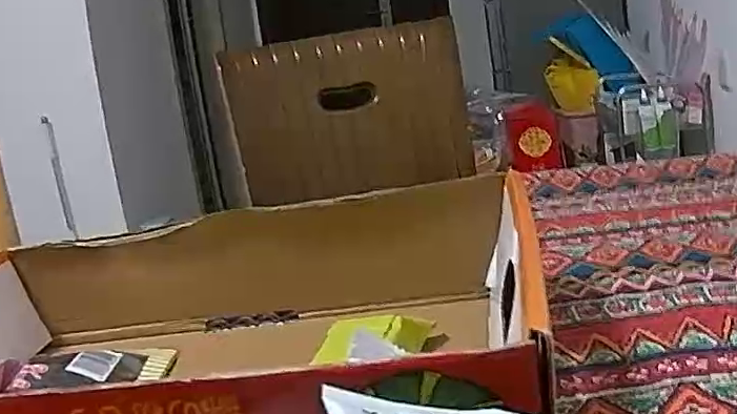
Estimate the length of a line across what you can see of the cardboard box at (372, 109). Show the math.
Actual size ≈ 37.3 cm
Edges: (235, 132), (464, 95)
Size in the image = √((464 − 235)² + (132 − 95)²) = 232 px
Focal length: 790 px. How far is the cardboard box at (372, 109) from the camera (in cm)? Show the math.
Distance = focal length × actual size ÷ size in the image = 790 × 37.3 ÷ 232 = 127.0 cm
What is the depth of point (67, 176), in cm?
268.1
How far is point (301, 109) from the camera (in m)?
1.20
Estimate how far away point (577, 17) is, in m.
2.61
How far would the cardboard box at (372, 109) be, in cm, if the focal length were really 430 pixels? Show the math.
Distance = focal length × actual size ÷ size in the image = 430 × 37.3 ÷ 232 = 69.1 cm
